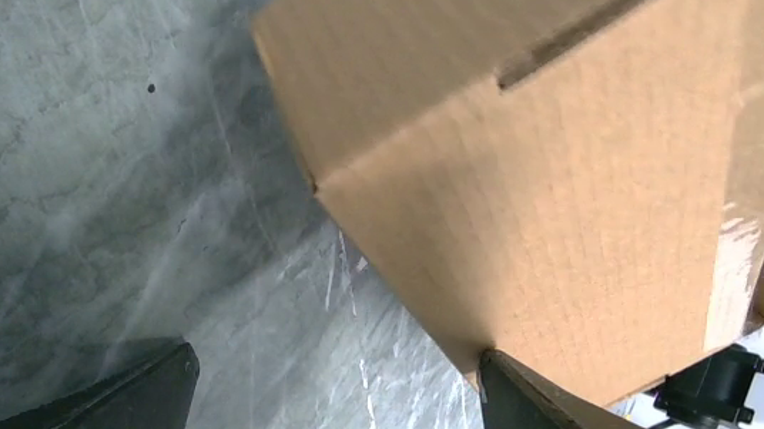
Q: Left or right of the claw is the box located at 555,136?
Options: left | right
A: right
Q: i need the depth for the box located at 555,136
Options: 95 mm | 193 mm
A: 95 mm
